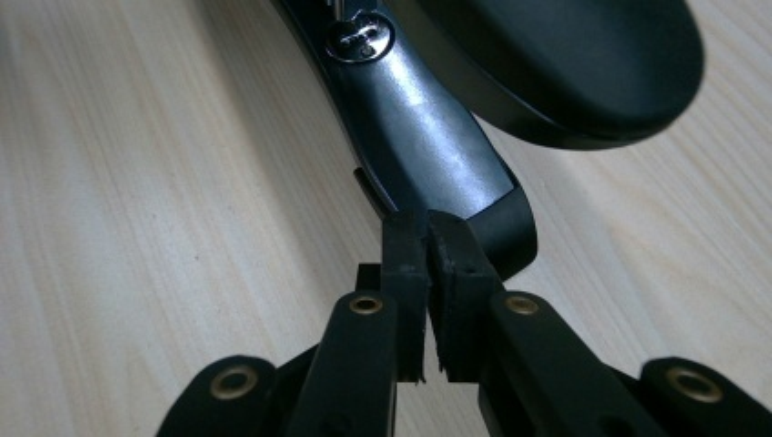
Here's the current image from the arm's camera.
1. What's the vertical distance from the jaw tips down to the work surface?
3.7 centimeters
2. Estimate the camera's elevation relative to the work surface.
14.6 centimeters
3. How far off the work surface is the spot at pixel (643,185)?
0.0 centimeters
